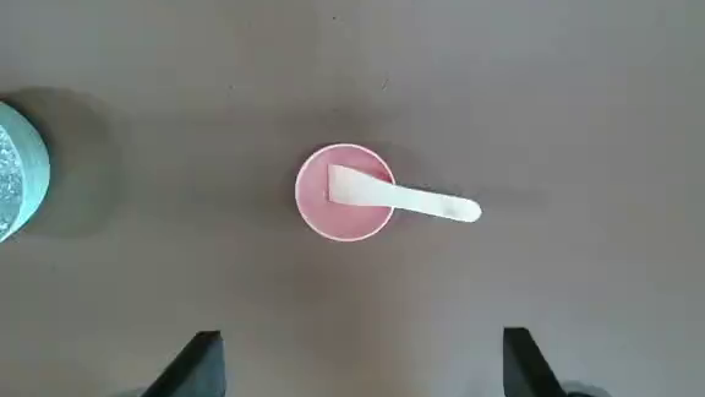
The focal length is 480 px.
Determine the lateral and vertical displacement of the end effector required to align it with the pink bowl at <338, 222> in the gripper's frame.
Left: 0.062 meters / down: 0.066 meters.
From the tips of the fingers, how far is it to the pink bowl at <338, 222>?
0.443 meters.
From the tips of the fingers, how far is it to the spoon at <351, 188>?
0.441 meters.
